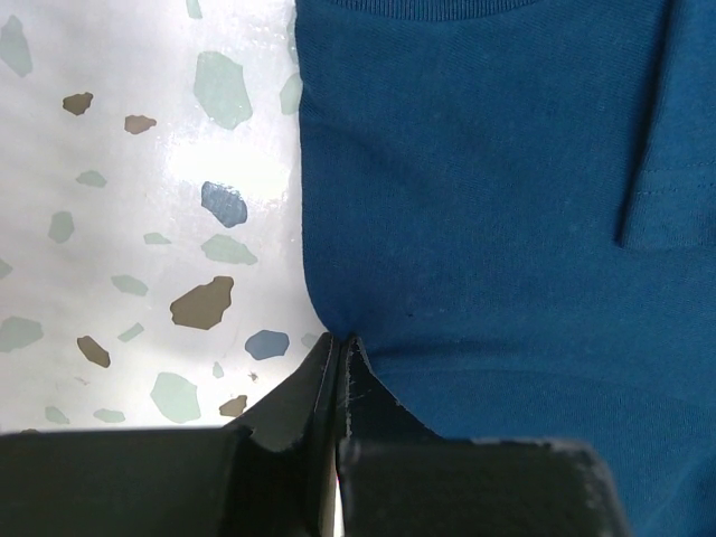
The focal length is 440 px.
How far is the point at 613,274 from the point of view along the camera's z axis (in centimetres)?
14.1

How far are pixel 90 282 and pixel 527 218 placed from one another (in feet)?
0.465

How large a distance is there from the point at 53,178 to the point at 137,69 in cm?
4.2

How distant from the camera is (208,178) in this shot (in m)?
0.127

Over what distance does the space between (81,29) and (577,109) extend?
135mm

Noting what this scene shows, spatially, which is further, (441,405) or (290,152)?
(441,405)

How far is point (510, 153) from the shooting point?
127 millimetres

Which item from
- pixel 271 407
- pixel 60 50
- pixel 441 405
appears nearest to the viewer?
pixel 271 407

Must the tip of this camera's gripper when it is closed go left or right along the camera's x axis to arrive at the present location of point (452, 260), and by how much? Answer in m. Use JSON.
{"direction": "right", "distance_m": 0.036}

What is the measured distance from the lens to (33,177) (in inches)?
4.99

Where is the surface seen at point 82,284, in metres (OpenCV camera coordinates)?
(-0.093, 0.004, 0.141)

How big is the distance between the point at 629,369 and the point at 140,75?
18.4 centimetres

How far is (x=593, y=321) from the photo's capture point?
0.147 m

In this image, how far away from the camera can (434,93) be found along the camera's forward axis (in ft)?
0.392

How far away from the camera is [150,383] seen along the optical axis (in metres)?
0.158

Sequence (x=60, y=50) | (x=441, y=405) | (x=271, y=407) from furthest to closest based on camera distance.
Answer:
(x=441, y=405)
(x=60, y=50)
(x=271, y=407)

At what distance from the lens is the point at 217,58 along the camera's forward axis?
0.114 metres

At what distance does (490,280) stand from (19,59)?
147 millimetres

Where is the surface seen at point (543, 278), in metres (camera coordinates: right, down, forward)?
(0.058, 0.002, 0.141)

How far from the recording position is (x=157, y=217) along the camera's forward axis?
0.434 ft

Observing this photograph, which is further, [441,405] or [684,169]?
[441,405]

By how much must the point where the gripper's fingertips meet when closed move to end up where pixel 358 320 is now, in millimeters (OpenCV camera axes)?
(6, -8, -1)

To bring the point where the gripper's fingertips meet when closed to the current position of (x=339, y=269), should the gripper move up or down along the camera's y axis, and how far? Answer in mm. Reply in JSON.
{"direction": "up", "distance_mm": 25}

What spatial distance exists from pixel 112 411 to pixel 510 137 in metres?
0.170

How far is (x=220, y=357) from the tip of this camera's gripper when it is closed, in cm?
4.4

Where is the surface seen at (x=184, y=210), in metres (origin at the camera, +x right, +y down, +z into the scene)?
(-0.055, -0.019, 0.131)

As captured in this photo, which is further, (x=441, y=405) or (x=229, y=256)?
(x=441, y=405)
